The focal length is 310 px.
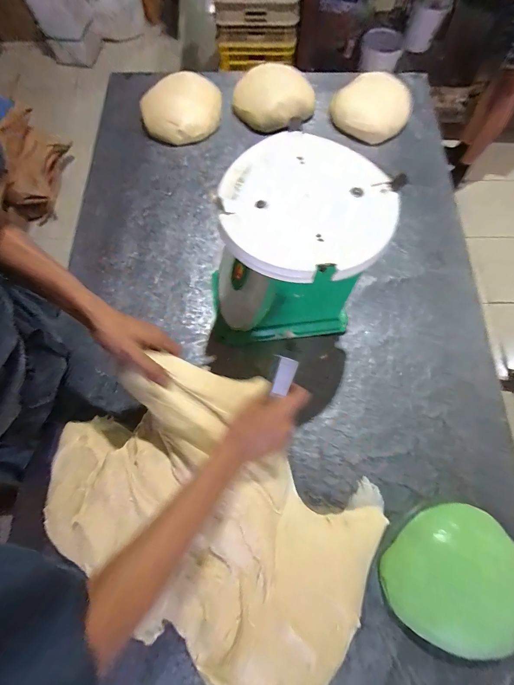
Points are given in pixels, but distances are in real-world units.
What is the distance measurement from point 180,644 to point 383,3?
275.4cm

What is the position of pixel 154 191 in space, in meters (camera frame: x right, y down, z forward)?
(-0.240, -0.355, 0.731)

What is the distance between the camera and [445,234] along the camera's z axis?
728mm

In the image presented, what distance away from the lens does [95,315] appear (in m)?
0.391

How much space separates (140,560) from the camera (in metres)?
0.330

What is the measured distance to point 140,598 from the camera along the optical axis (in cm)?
31.0

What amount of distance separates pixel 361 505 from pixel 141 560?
364 millimetres

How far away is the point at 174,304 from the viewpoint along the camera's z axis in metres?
0.658

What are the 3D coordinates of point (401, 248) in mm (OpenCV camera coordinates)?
(329, -213, 709)

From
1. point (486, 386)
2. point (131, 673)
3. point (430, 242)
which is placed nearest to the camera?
point (131, 673)

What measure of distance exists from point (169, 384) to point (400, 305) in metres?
0.507

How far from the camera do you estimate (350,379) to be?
0.612 m

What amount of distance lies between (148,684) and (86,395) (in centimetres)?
45.9

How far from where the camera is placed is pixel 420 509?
52.9 centimetres

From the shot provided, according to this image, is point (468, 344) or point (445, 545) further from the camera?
point (468, 344)

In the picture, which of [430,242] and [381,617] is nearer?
[381,617]

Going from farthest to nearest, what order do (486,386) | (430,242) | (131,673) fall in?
(430,242) > (486,386) > (131,673)

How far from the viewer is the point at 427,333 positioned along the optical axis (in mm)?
642

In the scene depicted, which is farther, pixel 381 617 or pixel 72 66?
pixel 72 66

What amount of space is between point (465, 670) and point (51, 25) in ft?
9.351

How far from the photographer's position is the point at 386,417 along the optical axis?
1.939 ft

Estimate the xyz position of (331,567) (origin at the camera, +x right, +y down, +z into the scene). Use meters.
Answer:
(0.112, 0.341, 0.472)

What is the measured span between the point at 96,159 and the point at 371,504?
0.992 meters
